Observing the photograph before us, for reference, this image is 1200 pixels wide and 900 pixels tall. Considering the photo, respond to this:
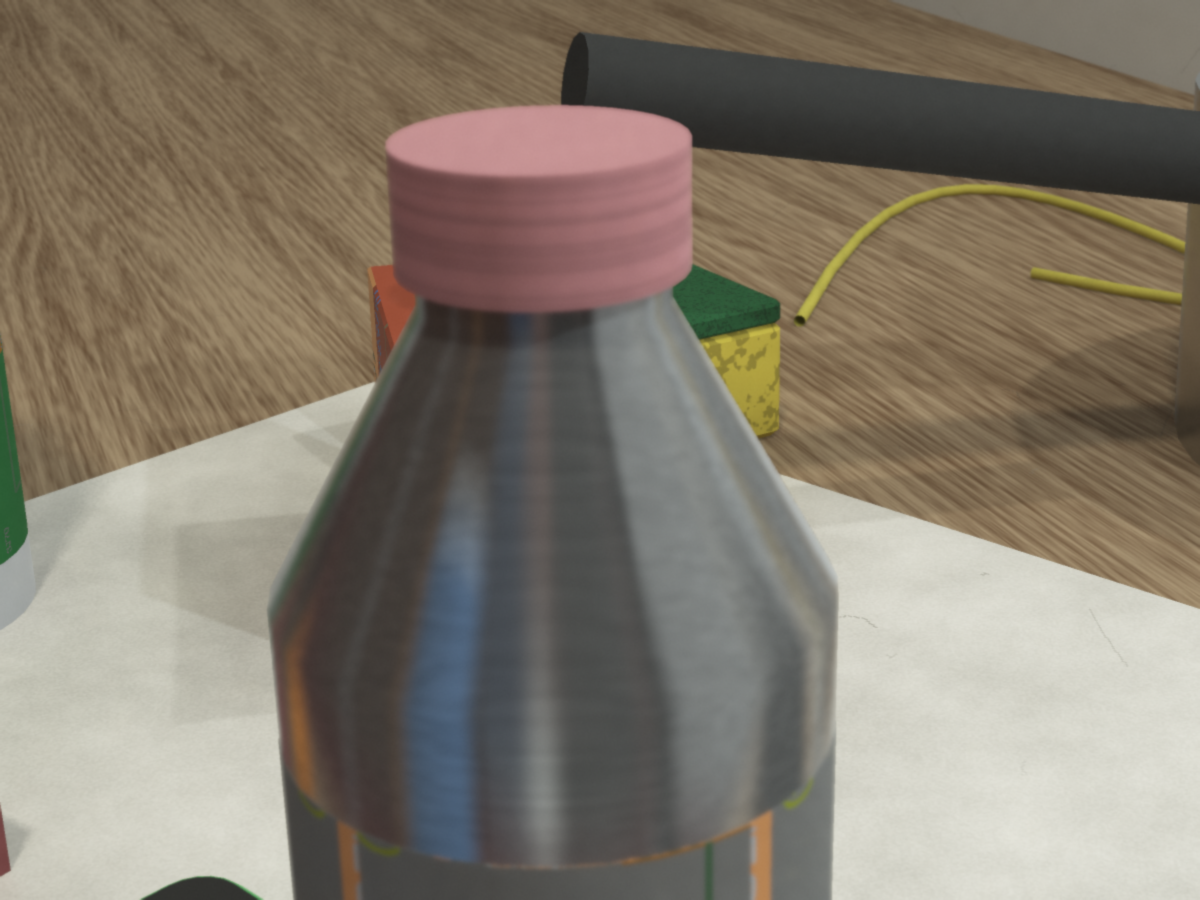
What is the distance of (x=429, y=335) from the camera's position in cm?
19.5

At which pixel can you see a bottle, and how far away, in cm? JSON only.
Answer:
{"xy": [553, 560], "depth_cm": 18.8}

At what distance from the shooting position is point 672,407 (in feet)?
0.637

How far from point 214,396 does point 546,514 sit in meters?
0.417

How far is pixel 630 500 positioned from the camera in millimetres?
190

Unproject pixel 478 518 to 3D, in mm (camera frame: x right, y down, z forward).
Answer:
(-12, 6, 189)

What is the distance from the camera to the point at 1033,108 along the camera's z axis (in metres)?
0.457

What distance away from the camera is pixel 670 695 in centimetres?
18.8

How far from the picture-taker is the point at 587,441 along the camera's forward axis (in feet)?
0.621

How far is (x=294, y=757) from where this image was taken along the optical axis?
20.6cm

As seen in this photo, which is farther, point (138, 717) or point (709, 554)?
point (138, 717)

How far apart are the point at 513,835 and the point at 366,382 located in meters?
0.416

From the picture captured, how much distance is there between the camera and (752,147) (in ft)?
1.457

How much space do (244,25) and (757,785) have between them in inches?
41.18

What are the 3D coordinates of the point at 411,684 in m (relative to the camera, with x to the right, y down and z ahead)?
(-0.018, 0.022, 0.189)

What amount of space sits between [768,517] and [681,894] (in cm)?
3.8

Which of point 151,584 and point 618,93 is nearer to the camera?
point 618,93

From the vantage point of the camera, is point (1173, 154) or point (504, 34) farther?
point (504, 34)
